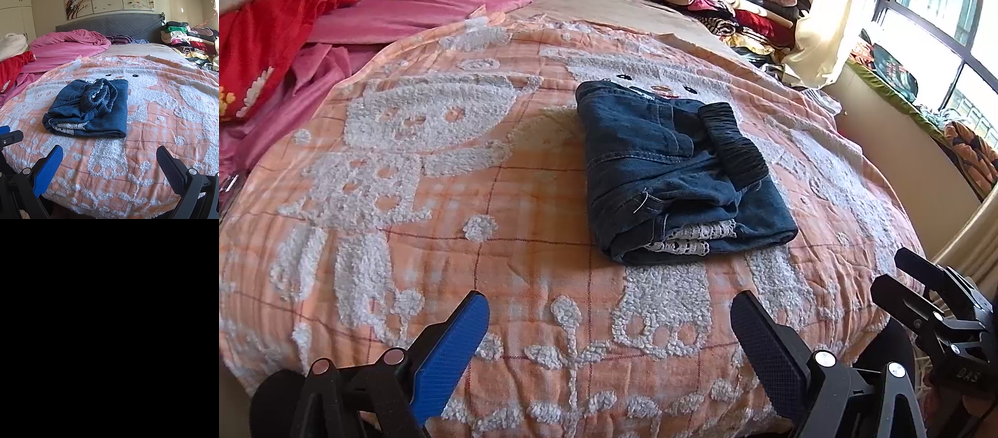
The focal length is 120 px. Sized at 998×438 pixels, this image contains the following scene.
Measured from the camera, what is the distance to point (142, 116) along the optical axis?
259mm

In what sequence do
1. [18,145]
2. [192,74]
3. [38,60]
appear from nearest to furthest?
[18,145] < [192,74] < [38,60]

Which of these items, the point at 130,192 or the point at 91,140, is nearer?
the point at 130,192

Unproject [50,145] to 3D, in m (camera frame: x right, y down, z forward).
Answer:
(-0.133, 0.079, 0.230)

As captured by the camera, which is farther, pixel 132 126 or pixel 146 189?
pixel 132 126

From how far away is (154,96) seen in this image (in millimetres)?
321

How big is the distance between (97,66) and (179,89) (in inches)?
17.73

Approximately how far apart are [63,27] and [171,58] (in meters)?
2.275

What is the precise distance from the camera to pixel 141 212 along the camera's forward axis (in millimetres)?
133

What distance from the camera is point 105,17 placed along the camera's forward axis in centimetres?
167.5

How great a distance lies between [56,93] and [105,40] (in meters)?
1.030

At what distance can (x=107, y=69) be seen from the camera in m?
0.521

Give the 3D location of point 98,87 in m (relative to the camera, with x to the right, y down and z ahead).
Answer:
(-0.025, -0.050, 0.255)

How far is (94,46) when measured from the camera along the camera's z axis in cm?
99.2

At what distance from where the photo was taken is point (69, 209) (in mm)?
170

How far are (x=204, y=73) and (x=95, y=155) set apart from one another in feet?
2.019

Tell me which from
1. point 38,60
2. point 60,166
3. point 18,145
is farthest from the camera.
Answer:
point 38,60

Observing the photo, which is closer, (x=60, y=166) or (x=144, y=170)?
(x=144, y=170)

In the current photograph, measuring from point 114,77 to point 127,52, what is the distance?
622mm

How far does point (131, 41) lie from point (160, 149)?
1.964m

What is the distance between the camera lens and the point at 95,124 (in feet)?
0.747

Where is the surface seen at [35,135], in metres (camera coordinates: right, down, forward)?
(-0.195, 0.065, 0.254)

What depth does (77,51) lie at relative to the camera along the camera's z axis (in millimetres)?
833
